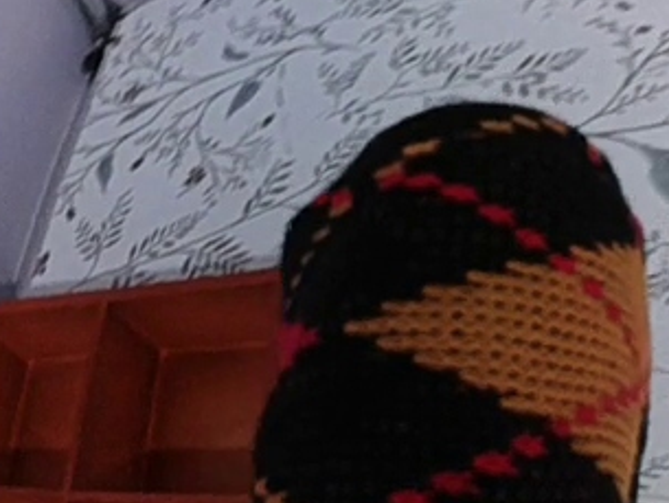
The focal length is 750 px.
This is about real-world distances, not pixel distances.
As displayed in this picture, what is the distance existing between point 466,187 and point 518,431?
2.5 cm

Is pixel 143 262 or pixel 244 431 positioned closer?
pixel 244 431

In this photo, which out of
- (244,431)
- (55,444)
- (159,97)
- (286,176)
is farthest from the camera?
(159,97)

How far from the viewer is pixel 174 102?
1.509 ft

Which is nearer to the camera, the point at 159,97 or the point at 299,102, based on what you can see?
the point at 299,102

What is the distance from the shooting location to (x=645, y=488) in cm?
24.4

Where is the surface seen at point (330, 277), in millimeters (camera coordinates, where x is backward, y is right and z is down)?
(-75, 0, 3)

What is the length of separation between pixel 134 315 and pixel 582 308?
275 millimetres

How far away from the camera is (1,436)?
0.344m

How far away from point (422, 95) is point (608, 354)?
1.095 ft

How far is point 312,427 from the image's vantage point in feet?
0.225

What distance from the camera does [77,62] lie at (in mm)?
582

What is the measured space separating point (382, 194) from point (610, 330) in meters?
0.027

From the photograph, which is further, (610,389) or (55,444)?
(55,444)

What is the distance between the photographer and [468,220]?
73 mm

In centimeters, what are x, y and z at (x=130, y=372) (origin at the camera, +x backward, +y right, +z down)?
(-32.4, -9.1, 5.4)

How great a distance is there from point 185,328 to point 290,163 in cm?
11.3

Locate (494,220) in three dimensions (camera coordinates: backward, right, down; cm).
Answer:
(-7.3, 1.6, -0.3)

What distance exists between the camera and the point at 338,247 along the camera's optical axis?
0.076m

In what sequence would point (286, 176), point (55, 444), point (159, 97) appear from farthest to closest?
point (159, 97), point (286, 176), point (55, 444)

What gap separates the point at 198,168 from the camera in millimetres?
418

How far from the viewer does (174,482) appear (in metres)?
0.308
